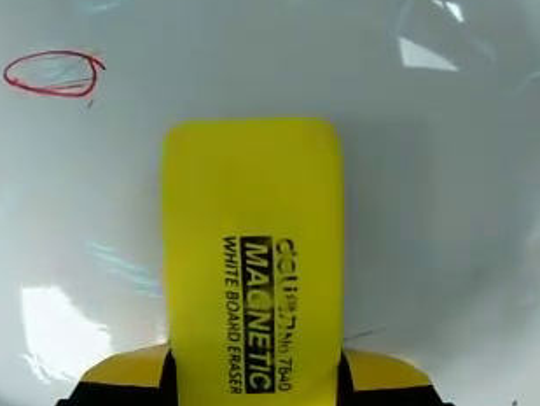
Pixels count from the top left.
> The whiteboard near (x=476, y=203) or the black-lettered yellow eraser near (x=256, y=254): which one is farther away from the camera?
whiteboard
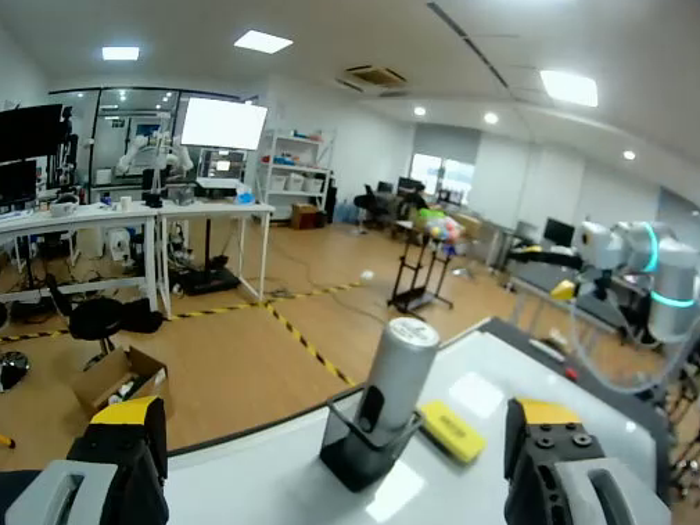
> The probe near (x=401, y=365) or point (x=125, y=283): which one is farther away from the camera?
point (x=125, y=283)
